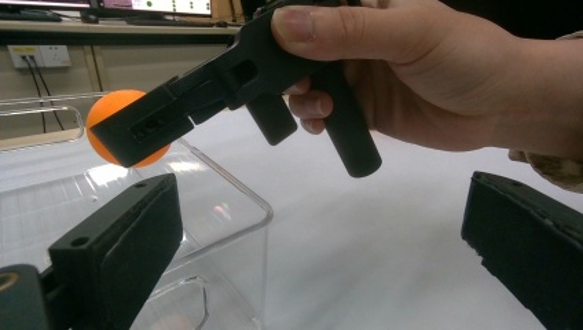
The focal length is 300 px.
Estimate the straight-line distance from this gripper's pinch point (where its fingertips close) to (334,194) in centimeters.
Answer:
18.5

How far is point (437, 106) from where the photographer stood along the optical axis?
152mm

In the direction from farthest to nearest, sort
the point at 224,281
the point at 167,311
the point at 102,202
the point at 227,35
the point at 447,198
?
the point at 227,35, the point at 447,198, the point at 102,202, the point at 224,281, the point at 167,311

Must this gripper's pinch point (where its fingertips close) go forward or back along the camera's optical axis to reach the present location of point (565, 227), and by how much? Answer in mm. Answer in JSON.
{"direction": "back", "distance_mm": 53}

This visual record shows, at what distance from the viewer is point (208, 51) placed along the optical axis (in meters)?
1.532

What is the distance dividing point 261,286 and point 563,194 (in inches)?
13.51

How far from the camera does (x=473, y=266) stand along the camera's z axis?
216 millimetres

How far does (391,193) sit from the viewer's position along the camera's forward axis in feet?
0.990

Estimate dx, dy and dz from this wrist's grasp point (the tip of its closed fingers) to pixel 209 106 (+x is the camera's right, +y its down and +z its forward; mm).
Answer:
(-45, -33, 15)

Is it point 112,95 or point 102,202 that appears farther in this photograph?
point 102,202

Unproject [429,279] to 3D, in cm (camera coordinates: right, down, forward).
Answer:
(9.4, 7.8, 20.3)

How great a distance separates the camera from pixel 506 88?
0.437ft

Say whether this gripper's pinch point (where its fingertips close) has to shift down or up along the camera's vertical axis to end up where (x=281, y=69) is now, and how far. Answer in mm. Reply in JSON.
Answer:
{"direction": "up", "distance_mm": 47}

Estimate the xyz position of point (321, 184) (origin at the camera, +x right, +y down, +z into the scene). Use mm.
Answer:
(30, 20, 308)

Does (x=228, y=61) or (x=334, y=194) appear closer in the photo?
(x=228, y=61)

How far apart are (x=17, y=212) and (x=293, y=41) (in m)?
0.265

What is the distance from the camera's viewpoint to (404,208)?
27.8cm

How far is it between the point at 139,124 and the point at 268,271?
127 millimetres

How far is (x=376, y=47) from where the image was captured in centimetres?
11.8

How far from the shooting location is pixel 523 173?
14.14 inches

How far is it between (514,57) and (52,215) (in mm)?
319

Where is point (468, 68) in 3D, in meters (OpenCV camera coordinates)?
(0.074, -0.041, 0.124)

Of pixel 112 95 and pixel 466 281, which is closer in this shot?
pixel 112 95

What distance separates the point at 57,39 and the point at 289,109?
1380mm

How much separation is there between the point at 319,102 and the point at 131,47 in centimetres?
143.4

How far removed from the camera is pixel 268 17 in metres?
0.117

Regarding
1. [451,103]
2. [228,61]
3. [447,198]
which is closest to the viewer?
[228,61]
